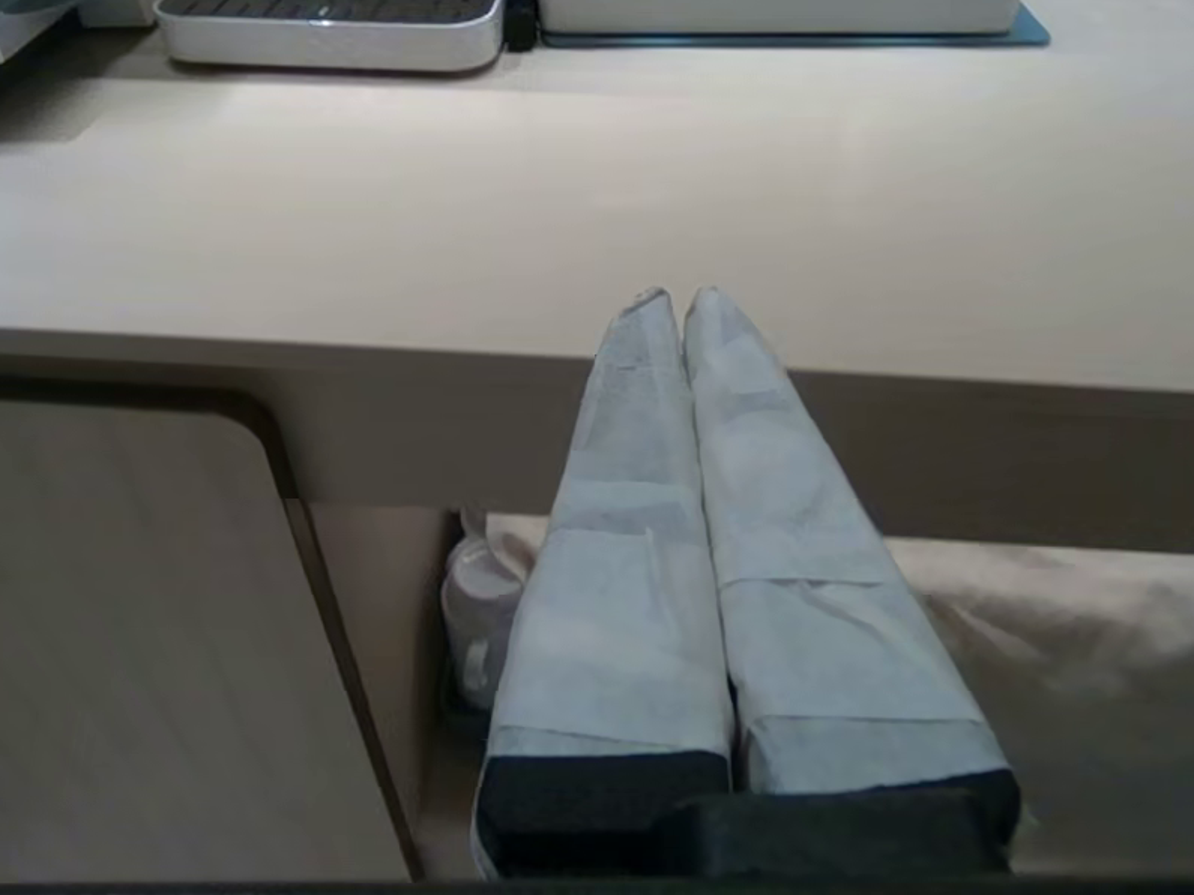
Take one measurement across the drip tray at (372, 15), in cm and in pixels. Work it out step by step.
Real size ~ 19.0 cm
Edge pixels: (158, 9), (502, 20)
Size in pixels = sqrt((502 - 158)**2 + (20 - 9)**2) = 344 px
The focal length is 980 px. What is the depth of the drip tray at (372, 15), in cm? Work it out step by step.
Distance = focal length * real size / size in pixels = 980 * 19.0 / 344 = 54.1 cm
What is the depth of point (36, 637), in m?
0.523
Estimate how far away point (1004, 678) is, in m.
0.675
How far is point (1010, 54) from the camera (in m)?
0.563
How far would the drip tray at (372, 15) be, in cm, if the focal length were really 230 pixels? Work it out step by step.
Distance = focal length * real size / size in pixels = 230 * 19.0 / 344 = 12.7 cm
